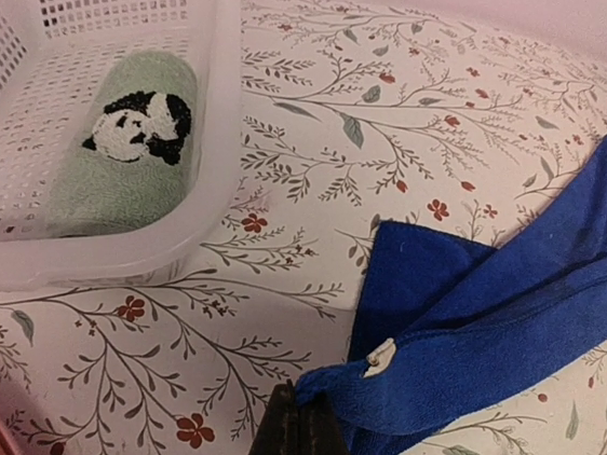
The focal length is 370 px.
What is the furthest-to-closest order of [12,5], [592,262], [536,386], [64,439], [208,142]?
[12,5] → [592,262] → [536,386] → [64,439] → [208,142]

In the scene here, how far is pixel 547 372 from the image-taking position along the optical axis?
0.185m

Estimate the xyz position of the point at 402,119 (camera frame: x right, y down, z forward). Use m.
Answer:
(0.084, -0.091, 0.294)

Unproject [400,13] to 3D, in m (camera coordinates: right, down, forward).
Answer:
(0.126, -0.276, 0.409)

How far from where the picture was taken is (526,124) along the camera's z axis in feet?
1.045

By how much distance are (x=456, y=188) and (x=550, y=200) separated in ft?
0.321

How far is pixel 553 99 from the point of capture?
1.168 feet

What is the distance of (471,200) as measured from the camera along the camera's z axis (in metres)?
0.256

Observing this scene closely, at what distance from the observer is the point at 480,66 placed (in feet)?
1.197

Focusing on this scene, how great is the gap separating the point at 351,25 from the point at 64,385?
427mm

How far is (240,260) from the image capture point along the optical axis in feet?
0.698

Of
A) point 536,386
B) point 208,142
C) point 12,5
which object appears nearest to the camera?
point 208,142

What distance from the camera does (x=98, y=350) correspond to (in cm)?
17.4

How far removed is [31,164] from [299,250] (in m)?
0.216

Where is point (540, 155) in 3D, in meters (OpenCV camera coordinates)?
(0.225, -0.066, 0.295)

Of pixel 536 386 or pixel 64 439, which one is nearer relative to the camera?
pixel 64 439

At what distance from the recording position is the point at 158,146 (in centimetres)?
17.9

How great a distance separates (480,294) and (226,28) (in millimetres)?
210

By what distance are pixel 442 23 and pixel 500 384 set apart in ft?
1.435

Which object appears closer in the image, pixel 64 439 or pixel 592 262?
pixel 64 439

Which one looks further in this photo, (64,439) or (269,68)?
(269,68)

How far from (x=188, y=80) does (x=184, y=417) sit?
0.636 ft

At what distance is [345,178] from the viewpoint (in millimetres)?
253
